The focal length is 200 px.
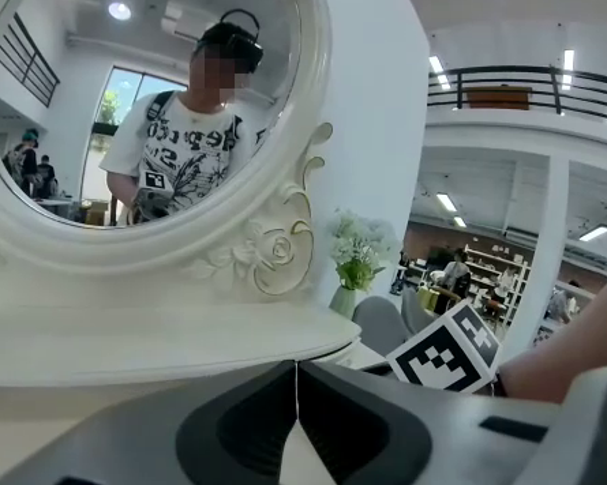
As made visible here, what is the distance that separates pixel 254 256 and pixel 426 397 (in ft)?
0.894

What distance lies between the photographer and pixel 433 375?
129 millimetres

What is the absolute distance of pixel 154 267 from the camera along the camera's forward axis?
0.218 metres

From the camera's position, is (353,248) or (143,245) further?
(353,248)

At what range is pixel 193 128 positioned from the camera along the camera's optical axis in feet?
0.785

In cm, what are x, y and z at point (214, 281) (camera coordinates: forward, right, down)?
(27.7, -12.7, 5.5)

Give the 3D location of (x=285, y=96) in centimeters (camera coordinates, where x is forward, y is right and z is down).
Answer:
(28.9, -2.6, -23.0)

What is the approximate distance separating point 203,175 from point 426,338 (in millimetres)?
305

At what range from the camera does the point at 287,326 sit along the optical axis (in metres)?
0.283

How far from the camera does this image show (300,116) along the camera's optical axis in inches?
11.60

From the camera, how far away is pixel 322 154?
1.133 ft

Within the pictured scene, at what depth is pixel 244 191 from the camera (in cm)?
26.6

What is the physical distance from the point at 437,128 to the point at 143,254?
3474mm

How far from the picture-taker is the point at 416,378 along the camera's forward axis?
13.5 cm

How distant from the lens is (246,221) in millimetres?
284

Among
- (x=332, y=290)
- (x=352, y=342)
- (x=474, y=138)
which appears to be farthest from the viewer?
(x=474, y=138)

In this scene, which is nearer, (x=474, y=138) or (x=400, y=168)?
(x=400, y=168)

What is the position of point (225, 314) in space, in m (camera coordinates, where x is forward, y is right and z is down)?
(0.274, -0.112, 0.102)

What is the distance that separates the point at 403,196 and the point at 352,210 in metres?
0.358

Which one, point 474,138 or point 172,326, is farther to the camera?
point 474,138

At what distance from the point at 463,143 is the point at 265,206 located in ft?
10.353

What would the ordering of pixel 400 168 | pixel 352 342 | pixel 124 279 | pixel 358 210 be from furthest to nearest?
pixel 400 168
pixel 358 210
pixel 352 342
pixel 124 279

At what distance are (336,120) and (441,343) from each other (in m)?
0.413
